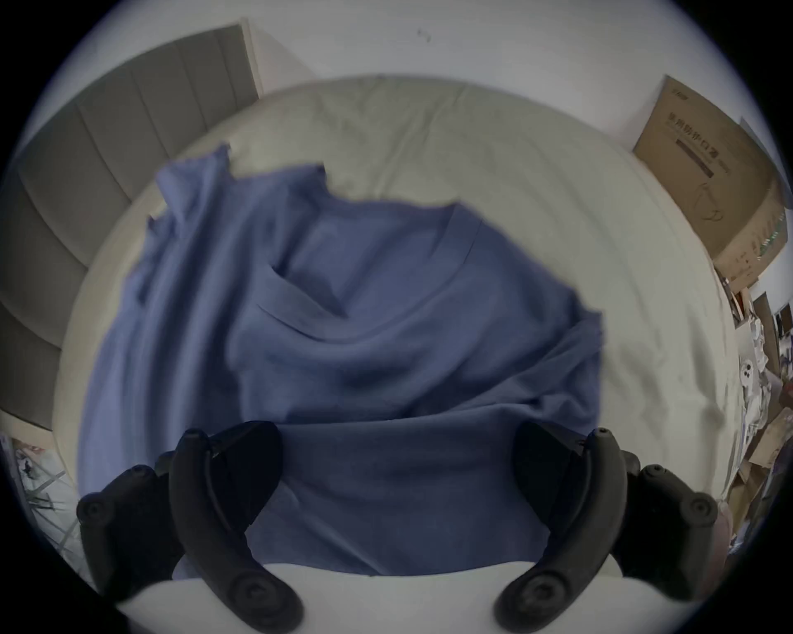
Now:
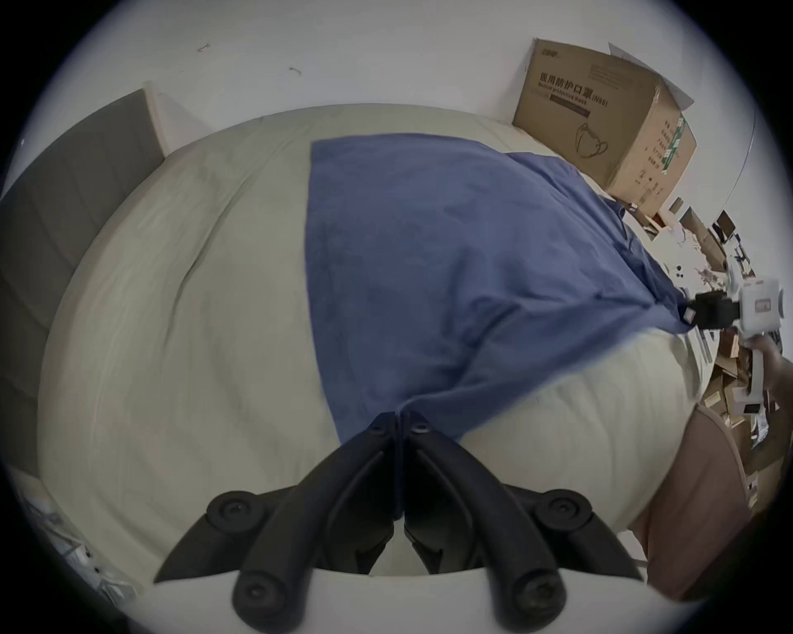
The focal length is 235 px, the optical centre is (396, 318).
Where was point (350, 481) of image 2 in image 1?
on the gripper
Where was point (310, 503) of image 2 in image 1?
on the gripper
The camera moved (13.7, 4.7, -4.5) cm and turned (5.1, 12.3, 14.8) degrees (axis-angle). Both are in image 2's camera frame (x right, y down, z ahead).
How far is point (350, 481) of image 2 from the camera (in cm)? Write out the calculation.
Match in image 1: it moves with the camera, so can't triangulate
Depth by eye ≈ 5.9 cm
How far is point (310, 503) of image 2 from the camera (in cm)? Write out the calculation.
Match in image 1: it moves with the camera, so can't triangulate
Depth by eye ≈ 4.7 cm
